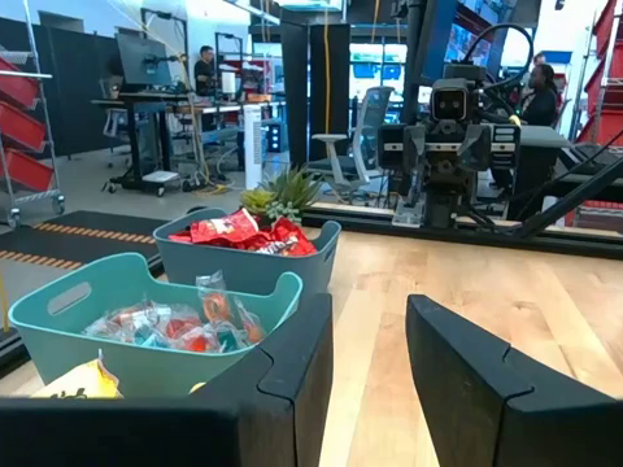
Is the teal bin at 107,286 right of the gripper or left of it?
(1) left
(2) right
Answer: 1
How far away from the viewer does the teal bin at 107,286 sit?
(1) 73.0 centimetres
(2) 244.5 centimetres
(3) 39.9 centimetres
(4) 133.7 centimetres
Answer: 3
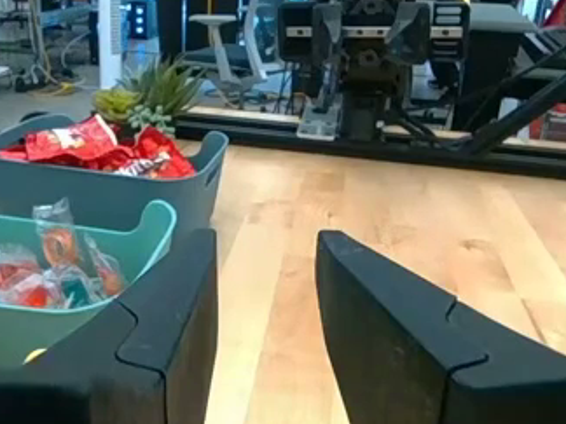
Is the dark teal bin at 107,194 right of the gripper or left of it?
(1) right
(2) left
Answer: 2
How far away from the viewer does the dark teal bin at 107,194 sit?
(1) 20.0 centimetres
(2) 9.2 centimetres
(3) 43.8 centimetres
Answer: 3
